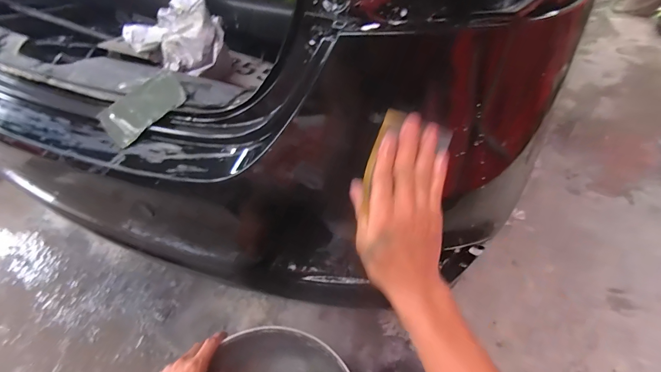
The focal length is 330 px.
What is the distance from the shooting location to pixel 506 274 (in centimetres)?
106.1

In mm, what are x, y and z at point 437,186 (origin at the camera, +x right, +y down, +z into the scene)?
(116, 0, 358)

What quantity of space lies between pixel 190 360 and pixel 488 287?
0.88m

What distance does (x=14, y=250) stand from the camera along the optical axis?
3.627 ft

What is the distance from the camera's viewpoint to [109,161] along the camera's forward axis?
448 mm

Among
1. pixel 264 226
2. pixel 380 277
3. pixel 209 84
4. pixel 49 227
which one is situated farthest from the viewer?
pixel 49 227

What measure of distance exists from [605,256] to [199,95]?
1.35m

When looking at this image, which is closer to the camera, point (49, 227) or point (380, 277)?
point (380, 277)

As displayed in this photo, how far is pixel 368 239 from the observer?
0.34 metres

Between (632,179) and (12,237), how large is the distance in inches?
92.81

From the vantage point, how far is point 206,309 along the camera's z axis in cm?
94.7

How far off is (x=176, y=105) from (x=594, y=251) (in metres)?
1.37

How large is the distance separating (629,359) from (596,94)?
1.54 meters

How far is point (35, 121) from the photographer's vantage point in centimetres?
50.0

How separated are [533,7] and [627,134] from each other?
5.484 feet

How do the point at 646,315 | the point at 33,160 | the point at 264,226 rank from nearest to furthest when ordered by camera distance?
1. the point at 264,226
2. the point at 646,315
3. the point at 33,160

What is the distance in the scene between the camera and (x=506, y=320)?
93.8 cm

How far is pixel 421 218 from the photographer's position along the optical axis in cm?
34.2

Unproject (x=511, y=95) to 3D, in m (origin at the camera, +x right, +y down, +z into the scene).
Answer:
(0.224, -0.112, 0.407)

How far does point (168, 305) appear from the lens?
97.8cm

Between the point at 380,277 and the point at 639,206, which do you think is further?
the point at 639,206

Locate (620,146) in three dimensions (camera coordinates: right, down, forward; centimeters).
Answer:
(130.9, -17.9, 148.6)

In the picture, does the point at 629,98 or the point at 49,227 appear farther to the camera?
the point at 629,98
